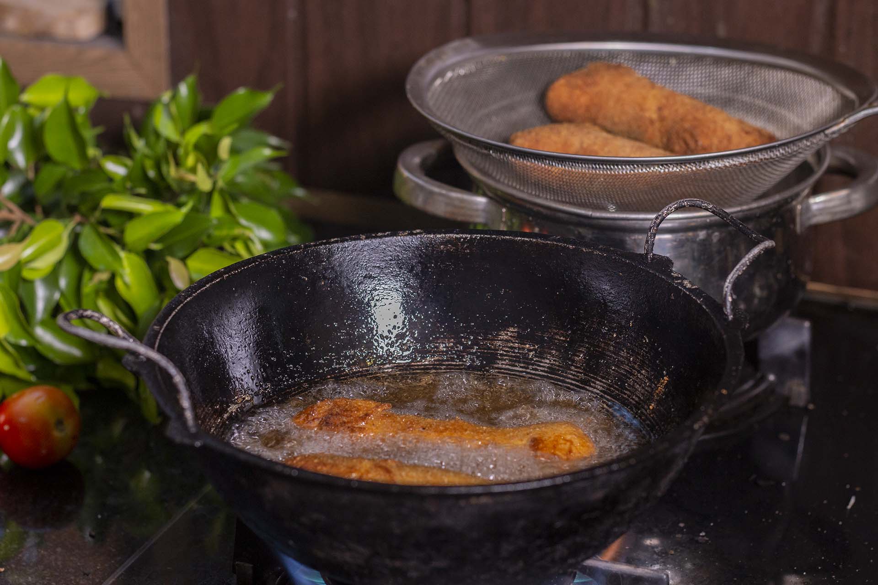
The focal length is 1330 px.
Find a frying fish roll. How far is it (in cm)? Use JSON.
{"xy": [442, 430], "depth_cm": 62.1}
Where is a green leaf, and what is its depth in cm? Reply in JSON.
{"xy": [59, 91], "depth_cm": 86.6}
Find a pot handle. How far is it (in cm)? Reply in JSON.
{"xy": [131, 347], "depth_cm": 52.9}
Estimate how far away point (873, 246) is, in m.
0.921
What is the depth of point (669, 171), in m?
0.676
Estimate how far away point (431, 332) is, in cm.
69.8
